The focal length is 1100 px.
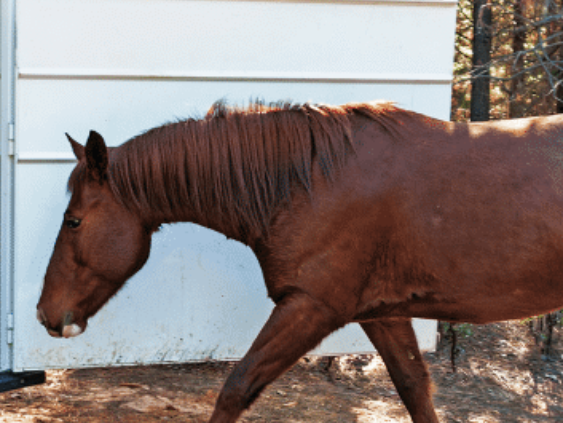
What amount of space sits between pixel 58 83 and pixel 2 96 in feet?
0.77

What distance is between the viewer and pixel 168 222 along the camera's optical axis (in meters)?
4.23

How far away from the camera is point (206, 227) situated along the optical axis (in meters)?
4.36

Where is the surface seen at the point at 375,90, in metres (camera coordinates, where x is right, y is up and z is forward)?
(0.41, 0.53, 4.96)

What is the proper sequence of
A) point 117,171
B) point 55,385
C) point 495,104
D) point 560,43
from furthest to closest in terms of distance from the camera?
point 495,104, point 560,43, point 55,385, point 117,171

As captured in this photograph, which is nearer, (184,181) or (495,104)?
(184,181)

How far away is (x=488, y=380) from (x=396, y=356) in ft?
7.76

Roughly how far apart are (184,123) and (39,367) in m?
1.24

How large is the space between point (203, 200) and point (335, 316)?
2.17 ft

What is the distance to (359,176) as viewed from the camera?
13.6 feet

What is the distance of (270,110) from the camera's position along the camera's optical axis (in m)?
4.25

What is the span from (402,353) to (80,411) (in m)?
1.96

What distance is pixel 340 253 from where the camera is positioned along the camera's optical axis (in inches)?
162

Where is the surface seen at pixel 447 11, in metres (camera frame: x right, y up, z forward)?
(0.73, 0.89, 5.07)

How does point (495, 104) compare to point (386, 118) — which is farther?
point (495, 104)

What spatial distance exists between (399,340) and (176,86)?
1412 mm

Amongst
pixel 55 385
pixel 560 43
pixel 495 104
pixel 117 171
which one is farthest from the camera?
pixel 495 104

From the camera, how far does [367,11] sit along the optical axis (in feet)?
16.2

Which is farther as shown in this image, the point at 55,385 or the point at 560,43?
the point at 560,43

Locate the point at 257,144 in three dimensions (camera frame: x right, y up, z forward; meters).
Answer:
(-0.09, 0.25, 4.14)

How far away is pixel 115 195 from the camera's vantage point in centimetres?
414

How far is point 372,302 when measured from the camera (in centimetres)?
420

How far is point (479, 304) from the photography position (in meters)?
4.17
